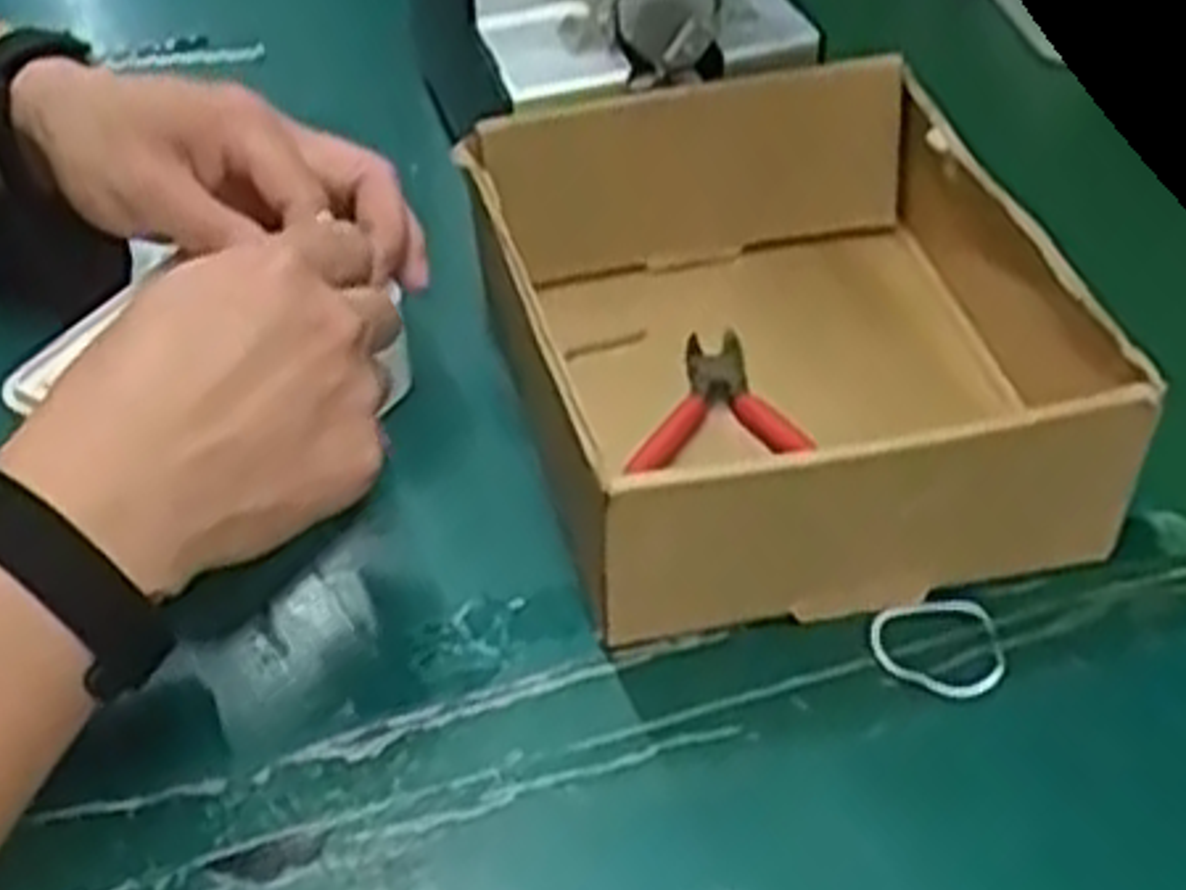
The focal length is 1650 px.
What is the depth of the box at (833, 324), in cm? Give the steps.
Edge pixels: (560, 516), (1165, 381)
Real size ≈ 21.5 cm
Size in the image = sqrt((1165 - 560)^2 + (516 - 381)^2) = 620 px
Depth = focal length * real size / size in the image = 1650 * 21.5 / 620 = 57.2 cm
